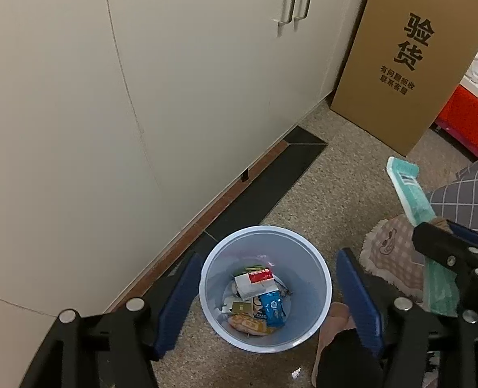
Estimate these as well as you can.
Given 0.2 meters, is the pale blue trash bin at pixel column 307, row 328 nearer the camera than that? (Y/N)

N

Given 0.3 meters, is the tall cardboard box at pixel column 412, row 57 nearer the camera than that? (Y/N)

N

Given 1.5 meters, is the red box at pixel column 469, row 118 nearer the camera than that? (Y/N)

Y

